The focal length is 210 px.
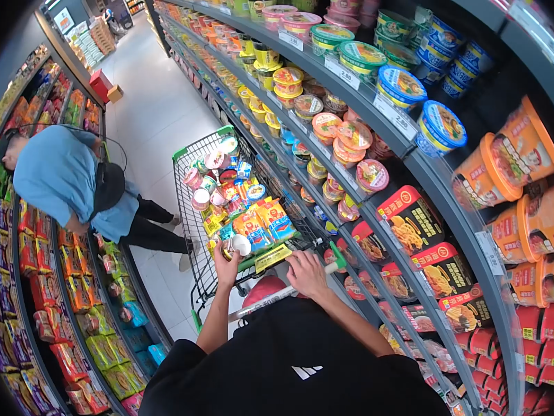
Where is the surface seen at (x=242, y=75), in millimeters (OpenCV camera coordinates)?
(-153, -567, 786)

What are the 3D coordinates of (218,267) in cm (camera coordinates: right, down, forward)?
(-18.3, 18.1, 63.1)

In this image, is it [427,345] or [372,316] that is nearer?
[427,345]

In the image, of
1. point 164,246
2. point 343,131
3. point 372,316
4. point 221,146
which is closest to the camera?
point 343,131

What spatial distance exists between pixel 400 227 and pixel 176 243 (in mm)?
1533

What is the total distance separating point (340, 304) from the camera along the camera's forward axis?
1.632 feet

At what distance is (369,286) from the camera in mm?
987

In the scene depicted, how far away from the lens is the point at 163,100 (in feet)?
6.379

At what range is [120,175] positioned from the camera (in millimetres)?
757

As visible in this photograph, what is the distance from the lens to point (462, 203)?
0.265 meters

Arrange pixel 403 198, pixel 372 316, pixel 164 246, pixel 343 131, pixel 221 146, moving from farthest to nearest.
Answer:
pixel 164 246, pixel 372 316, pixel 221 146, pixel 343 131, pixel 403 198

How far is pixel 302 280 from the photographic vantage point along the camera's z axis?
0.563 m

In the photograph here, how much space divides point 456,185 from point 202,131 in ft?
6.909

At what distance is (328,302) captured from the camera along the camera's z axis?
515mm

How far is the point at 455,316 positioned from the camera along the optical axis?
1.332ft

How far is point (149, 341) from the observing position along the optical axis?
1.208 m

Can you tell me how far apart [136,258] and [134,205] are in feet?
3.120

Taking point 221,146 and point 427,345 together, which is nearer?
point 427,345

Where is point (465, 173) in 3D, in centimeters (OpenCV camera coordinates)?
(30.9, -6.1, 24.7)

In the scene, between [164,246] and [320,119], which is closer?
[320,119]

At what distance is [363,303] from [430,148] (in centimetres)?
122.8

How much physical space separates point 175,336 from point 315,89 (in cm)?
182.8

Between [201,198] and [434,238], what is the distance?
0.951 m
